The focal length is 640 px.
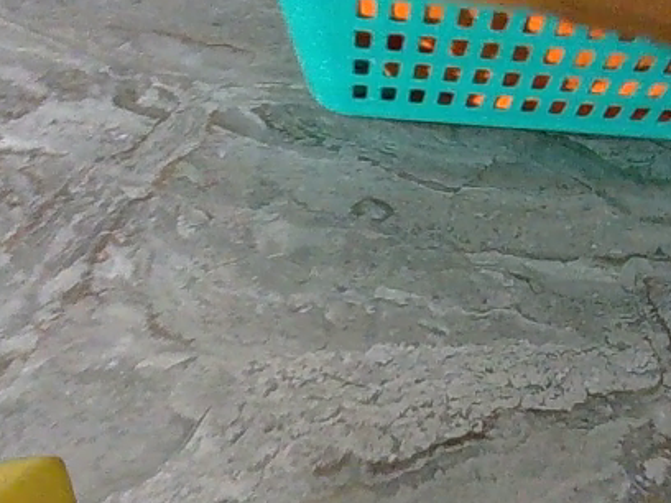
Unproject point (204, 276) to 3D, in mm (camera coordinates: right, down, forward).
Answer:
(-41, 8, 209)

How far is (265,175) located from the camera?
23.7 cm

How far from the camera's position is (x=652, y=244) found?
0.727ft

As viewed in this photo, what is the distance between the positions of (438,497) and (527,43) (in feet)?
0.47

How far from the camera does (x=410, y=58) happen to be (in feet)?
0.71

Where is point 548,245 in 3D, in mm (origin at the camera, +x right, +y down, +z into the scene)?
(75, -2, 220)

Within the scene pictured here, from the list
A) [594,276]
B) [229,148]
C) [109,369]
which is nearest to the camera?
[109,369]

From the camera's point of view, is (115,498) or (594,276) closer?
(115,498)

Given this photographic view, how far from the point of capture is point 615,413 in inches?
7.18

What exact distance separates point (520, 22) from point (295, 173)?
0.309 feet

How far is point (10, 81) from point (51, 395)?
14.4cm

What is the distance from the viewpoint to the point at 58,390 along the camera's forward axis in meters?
0.18

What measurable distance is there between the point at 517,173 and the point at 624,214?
0.138ft

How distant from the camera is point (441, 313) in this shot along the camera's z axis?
203 mm

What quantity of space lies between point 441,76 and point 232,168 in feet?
0.27

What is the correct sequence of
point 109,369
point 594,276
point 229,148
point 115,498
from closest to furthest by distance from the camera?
point 115,498, point 109,369, point 594,276, point 229,148

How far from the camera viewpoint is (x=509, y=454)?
175 millimetres

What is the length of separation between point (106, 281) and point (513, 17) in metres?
0.15

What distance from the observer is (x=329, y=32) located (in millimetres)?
209

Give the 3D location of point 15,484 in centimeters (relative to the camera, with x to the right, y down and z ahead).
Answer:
(-4.1, 3.0, 8.5)

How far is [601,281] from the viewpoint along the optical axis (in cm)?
21.1

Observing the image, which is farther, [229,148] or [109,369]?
[229,148]
